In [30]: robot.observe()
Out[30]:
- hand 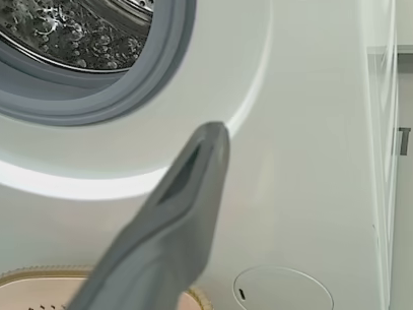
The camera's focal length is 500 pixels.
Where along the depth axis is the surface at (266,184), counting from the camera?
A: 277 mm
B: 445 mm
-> B
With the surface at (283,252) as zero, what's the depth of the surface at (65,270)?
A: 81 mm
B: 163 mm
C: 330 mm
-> A
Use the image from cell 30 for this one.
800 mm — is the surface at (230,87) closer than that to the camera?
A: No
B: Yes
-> B
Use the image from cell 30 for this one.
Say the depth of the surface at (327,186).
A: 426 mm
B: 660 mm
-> A
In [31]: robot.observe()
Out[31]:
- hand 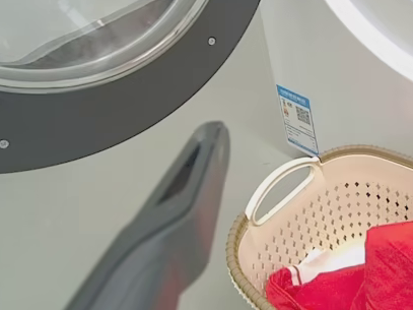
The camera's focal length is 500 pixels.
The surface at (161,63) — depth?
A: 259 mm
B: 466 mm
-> B
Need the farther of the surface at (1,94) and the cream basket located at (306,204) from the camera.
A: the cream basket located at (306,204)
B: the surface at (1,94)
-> A
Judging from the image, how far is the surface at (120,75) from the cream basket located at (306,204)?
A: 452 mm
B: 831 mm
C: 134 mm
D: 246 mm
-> D
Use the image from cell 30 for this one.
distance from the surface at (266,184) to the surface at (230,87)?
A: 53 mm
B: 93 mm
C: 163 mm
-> B
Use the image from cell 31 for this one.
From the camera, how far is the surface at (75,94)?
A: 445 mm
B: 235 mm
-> A
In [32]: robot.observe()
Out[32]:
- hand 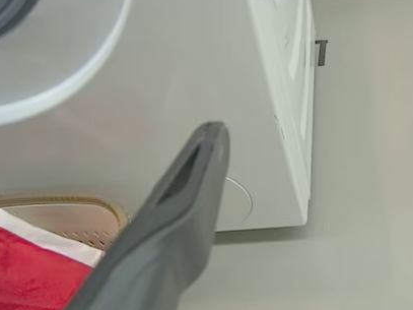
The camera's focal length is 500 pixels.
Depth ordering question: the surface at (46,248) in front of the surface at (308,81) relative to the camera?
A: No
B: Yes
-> B
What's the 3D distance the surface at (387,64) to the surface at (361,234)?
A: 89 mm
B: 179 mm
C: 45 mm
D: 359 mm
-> D
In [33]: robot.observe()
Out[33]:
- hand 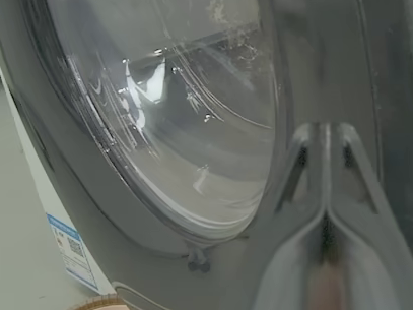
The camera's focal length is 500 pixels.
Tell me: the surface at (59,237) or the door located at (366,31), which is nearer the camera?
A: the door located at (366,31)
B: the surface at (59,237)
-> A
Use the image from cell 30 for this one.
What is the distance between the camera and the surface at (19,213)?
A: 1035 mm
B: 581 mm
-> B
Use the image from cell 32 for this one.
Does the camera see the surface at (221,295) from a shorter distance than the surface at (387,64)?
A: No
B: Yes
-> B
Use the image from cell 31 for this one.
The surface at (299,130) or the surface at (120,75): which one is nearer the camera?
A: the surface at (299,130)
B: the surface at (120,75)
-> B
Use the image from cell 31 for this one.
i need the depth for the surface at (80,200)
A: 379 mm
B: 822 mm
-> B
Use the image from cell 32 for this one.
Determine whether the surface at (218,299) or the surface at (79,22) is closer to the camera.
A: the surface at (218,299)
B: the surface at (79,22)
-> B
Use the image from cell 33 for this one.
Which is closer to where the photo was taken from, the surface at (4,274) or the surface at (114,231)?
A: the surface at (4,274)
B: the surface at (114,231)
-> B
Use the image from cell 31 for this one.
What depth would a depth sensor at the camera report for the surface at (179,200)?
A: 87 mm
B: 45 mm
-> A
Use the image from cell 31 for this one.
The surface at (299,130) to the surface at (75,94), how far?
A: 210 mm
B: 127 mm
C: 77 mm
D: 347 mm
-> D
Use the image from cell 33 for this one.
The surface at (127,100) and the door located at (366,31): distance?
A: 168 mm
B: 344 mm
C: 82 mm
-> B
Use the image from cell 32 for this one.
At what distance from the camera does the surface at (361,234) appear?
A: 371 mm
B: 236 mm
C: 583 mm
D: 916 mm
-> C
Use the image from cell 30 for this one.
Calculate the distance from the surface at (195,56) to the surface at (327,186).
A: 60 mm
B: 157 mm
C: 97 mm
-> B
